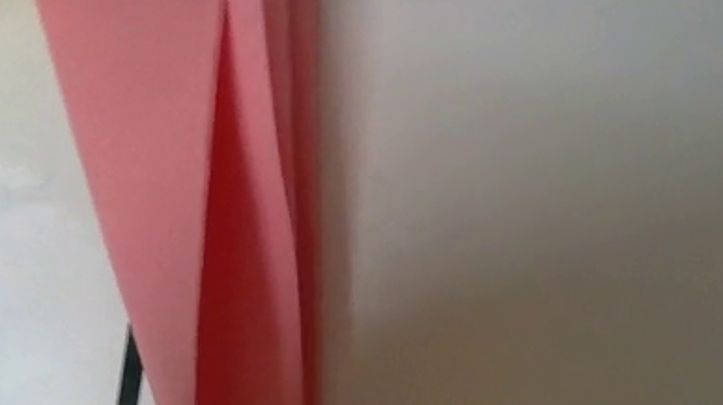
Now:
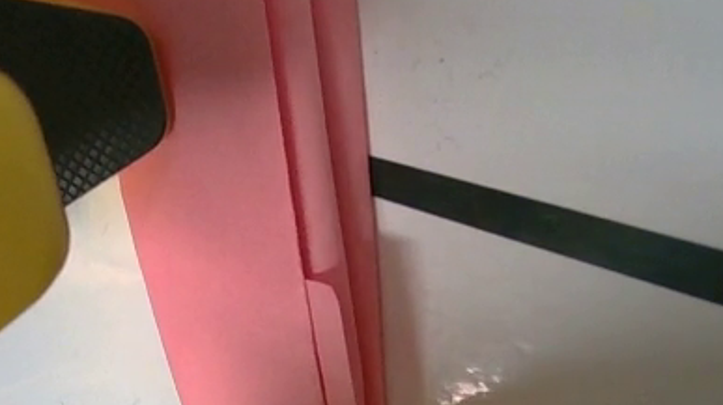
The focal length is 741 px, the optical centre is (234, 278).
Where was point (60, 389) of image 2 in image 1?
out of view
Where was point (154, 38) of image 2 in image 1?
out of view
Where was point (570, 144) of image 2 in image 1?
out of view
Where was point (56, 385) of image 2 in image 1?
out of view
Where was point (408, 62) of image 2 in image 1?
out of view
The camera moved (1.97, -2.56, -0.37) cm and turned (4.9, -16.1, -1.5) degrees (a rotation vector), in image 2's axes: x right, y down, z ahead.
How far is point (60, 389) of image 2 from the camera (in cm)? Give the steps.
In image 1: out of view, so can't triangulate
Depth by eye ≈ 13.6 cm
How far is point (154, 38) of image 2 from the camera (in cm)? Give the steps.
In image 1: out of view, so can't triangulate
Depth by eye ≈ 8.9 cm
